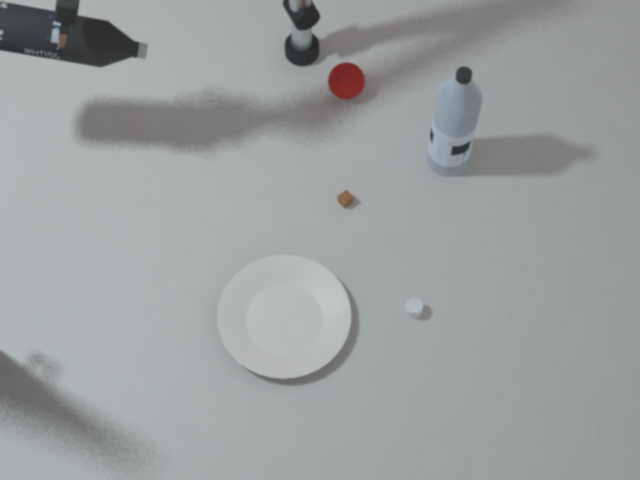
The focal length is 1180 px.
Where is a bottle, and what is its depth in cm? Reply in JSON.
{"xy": [454, 124], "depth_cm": 226.4}
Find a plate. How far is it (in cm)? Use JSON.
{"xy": [284, 316], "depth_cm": 229.6}
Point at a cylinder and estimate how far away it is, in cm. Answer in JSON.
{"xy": [413, 307], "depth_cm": 228.1}
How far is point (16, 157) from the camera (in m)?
2.459
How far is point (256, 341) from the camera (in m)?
2.273
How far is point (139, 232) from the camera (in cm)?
238.2
